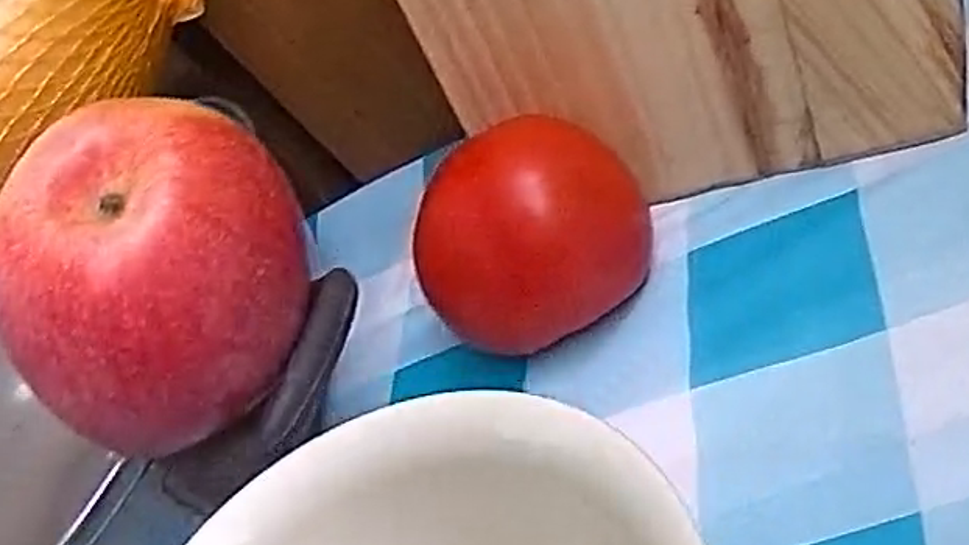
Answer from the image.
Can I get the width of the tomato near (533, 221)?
7.0 centimetres
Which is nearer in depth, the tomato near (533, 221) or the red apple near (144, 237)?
the red apple
